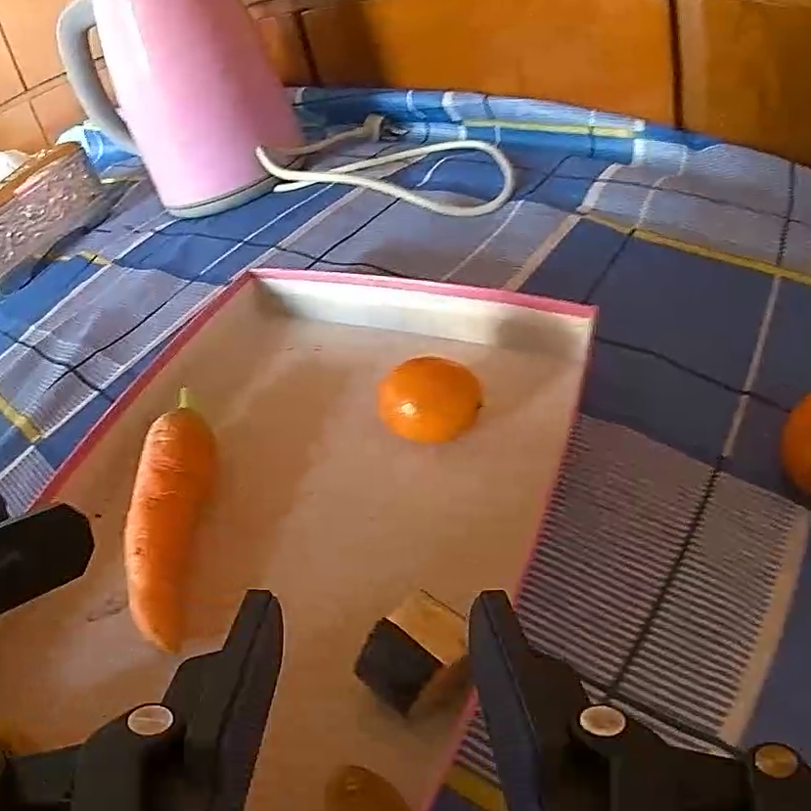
With left and right reversed by mistake, which of the pink kettle or the orange seen at (428,400) would be picked as 'the one on the left'?
the orange
Would shoving the pink kettle leftward bring it closer to the middle of the picture?
no
If a text caption were centered exactly between the carrot and the orange seen at (428,400), on which side of the caption would the orange seen at (428,400) be: left or right?
right
If I push the carrot from its left side, will it move toward the centre or away from the centre of the photo?
toward the centre
If a horizontal line swept down the image from its top edge, which would it touch first, the orange seen at (428,400) or the pink kettle?
the pink kettle
After exchanging the positions of the orange seen at (428,400) and the pink kettle, would the camera see the pink kettle as the more distant of the two?
no
